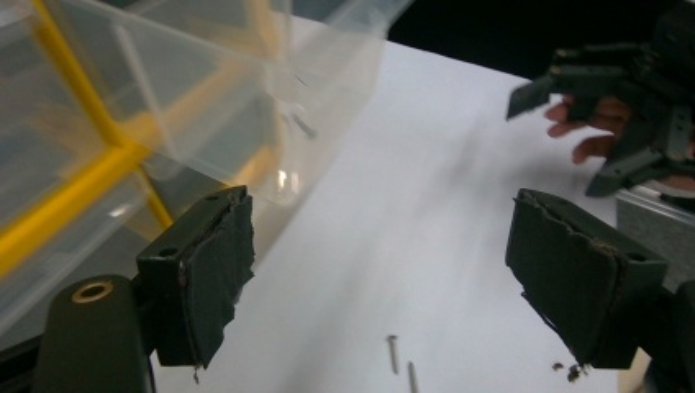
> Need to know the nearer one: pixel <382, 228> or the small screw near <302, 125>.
The small screw near <302, 125>.
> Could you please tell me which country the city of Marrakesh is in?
Morocco
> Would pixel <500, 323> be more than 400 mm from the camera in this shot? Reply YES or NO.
NO.
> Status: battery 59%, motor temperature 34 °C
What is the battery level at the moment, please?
The battery level is 59%.
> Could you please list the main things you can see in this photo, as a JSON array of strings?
["clear plastic bin", "yellow frame", "white tabletop", "screws", "black gripper jaws", "second gripper", "hand"]
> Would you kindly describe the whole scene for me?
A pair of dark gripper jaws is held open over a white work surface with a few small metal pieces lying on it. On the left are clear plastic bins with a yellow framework, and at the upper right there is another dark gripper with a person's fingers visible behind it. The picture is somewhat blurry.
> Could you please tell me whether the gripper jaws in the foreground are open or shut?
They are open.
